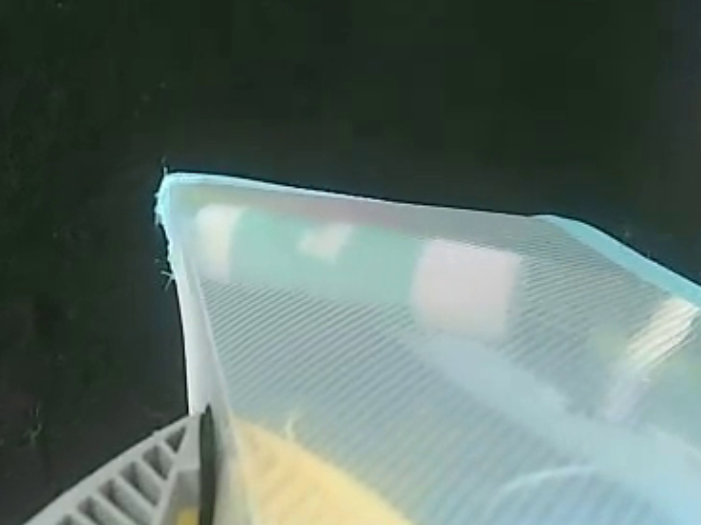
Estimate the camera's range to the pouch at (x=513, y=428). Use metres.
approximately 0.182 m

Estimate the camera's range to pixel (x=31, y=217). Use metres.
approximately 0.257 m

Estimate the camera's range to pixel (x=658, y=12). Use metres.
approximately 0.282 m

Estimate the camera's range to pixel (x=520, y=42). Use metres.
approximately 0.275 m

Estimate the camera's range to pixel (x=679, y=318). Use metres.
approximately 0.225 m

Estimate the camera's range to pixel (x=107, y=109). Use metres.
approximately 0.261 m

